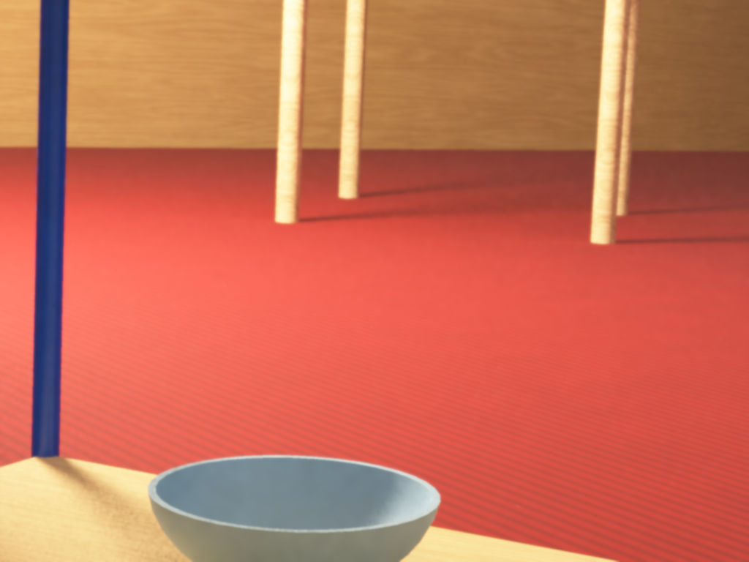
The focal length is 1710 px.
How far do you reckon the surface at (139,213) is from the bowl at (292,506)? Use m. A rough figure will do.
=> I get 1.4 m.
I want to know how far the bowl at (292,506) is from the camera. Use m. A rough figure will do.
=> I'd say 0.7 m.
Tell me if the surface at (699,337) is beyond 0.8 m from the camera. True or false?
=> True.
the camera and the surface at (139,213) less than 5 m apart? True or false?
=> True.
Is the surface at (483,301) more distant from the camera than 3 m? True or false?
=> False.
Estimate how far from the lens the surface at (40,39) is. Use m. A rough figure will do.
=> Maybe 0.8 m.
Please compute the straight-line distance between the surface at (389,86) and the surface at (699,337). Use m. A rough figure will do.
=> About 2.3 m, straight-line.
